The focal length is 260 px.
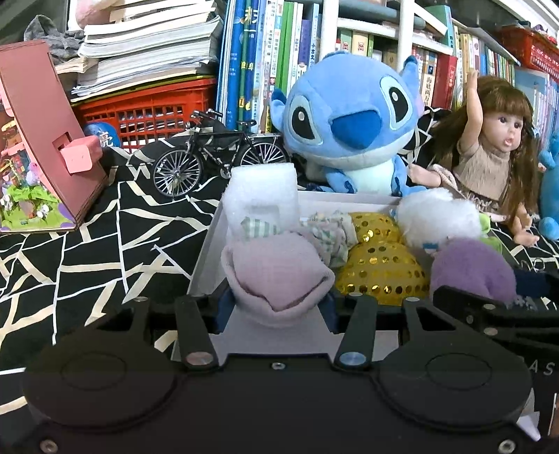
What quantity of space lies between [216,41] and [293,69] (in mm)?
111

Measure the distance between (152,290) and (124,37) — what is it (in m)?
0.308

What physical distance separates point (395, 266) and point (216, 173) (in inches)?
9.73

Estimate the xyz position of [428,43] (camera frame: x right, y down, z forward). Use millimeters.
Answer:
(228, -266, 276)

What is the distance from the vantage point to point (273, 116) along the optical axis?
1.027 feet

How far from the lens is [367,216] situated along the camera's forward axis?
23.1 cm

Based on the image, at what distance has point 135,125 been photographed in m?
0.305

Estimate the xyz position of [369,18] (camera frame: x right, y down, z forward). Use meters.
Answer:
(0.133, -0.293, 0.276)

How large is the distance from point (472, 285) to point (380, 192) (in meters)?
0.161

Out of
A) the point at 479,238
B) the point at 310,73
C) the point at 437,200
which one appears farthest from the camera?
the point at 310,73

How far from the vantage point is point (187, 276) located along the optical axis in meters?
0.203

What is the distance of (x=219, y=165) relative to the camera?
32.2 cm

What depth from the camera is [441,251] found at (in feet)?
0.539

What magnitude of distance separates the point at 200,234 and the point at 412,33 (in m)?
0.381

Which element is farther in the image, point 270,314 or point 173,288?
point 173,288

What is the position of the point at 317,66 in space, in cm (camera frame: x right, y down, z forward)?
(4.0, -15.3, 22.5)

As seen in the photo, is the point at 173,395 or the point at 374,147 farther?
the point at 374,147

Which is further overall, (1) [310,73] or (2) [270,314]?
(1) [310,73]

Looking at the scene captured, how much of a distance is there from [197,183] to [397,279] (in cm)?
25.9

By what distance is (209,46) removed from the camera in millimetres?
253

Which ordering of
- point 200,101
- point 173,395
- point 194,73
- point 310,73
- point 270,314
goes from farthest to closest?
point 200,101
point 194,73
point 310,73
point 270,314
point 173,395

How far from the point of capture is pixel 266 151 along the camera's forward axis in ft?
1.058

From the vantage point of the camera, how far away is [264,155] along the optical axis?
32.4 cm
